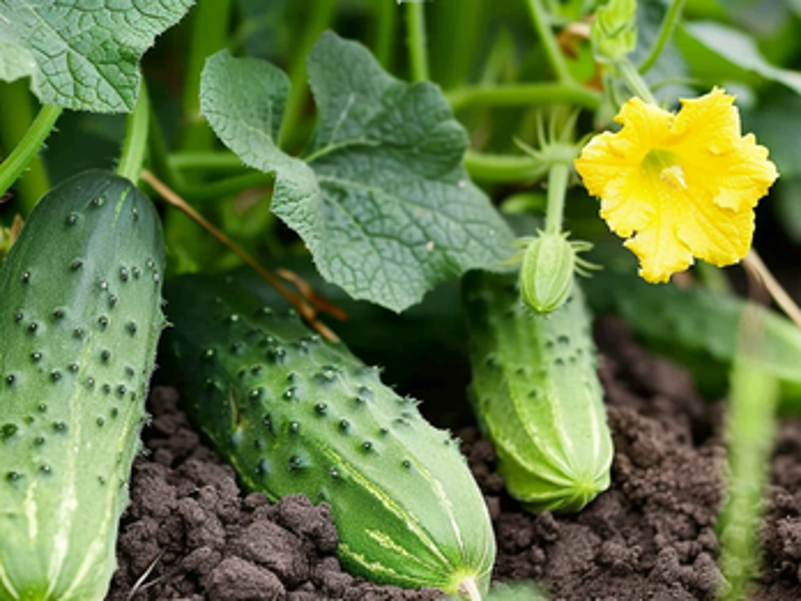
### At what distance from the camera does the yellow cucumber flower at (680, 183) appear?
59.2 cm, roughly.

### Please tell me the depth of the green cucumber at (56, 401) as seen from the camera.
Depth: 56.3 cm.

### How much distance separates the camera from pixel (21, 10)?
I'd estimate 57.4 cm.

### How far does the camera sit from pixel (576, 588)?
59.4 cm from the camera.

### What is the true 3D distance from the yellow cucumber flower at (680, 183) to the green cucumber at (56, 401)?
That's roughly 18.0 cm.

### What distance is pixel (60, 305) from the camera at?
58.1 cm, roughly.

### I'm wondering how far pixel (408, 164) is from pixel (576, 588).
It comes to 13.4 cm.

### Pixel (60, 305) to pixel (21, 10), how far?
Approximately 7.9 cm.

